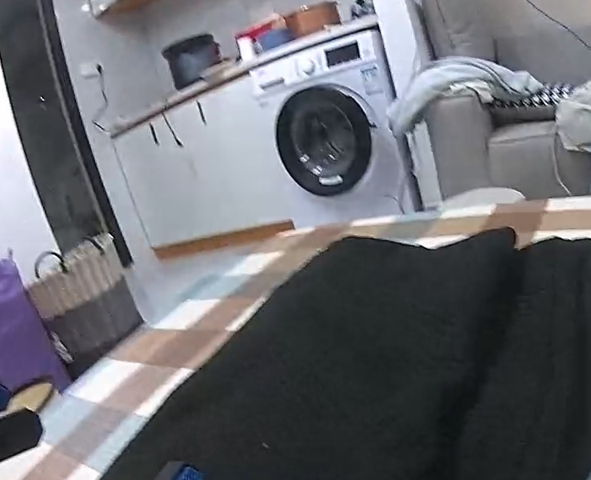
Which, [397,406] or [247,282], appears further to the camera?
[247,282]

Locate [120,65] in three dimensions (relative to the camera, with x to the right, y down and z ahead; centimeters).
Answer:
(-134.8, -132.9, 334.9)

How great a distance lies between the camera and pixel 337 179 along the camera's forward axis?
2255mm

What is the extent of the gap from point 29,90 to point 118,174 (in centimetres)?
95.1

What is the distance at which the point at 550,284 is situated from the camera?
0.31 meters

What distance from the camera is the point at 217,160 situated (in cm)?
280.0

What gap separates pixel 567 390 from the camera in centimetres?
21.4

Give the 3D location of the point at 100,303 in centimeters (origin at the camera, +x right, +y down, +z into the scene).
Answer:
(-69.0, 19.1, 161.0)

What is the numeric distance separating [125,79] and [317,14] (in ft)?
5.84

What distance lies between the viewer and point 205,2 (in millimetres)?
3108

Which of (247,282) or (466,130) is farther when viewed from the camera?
(466,130)

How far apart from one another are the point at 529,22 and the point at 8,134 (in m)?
2.59

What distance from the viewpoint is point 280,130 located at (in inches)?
93.65

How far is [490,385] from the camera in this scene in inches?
9.75

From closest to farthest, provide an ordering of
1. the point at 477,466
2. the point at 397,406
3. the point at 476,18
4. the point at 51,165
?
the point at 477,466
the point at 397,406
the point at 476,18
the point at 51,165

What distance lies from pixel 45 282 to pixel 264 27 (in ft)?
5.50

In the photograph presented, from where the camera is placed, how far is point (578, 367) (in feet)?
0.75

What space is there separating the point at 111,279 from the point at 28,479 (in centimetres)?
140.9

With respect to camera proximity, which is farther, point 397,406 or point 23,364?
point 23,364

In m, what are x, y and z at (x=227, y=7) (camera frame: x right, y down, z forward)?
(-0.522, -1.568, 3.028)

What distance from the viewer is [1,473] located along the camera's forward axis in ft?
1.10

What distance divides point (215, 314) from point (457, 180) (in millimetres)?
1441

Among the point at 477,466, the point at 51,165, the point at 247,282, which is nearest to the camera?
the point at 477,466
